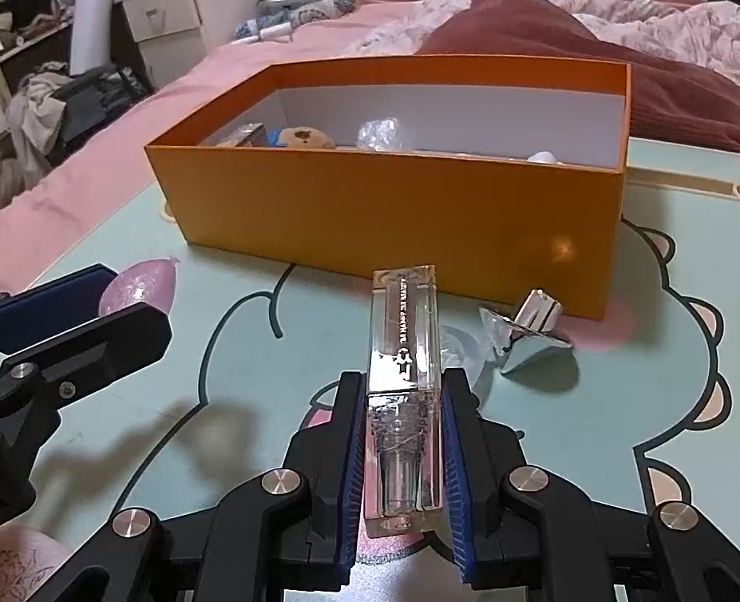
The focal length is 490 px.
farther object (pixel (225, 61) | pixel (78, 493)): Pixel (225, 61)
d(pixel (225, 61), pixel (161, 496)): 51.5 inches
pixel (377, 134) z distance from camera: 11.1 inches
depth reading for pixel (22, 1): 53.9 inches
